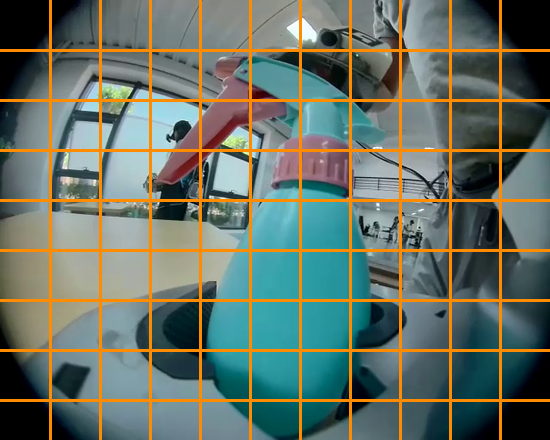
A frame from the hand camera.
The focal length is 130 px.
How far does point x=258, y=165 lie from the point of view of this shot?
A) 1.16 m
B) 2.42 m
B
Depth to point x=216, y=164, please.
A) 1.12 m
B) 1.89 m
B
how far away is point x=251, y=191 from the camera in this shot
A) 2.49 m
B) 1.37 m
A
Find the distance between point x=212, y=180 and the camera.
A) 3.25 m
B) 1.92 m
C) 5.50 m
B
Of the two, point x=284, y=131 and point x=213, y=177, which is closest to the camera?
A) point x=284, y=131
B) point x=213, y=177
B
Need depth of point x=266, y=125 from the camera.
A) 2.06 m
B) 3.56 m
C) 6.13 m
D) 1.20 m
A
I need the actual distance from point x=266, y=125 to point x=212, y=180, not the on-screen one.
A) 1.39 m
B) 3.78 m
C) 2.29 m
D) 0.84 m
A
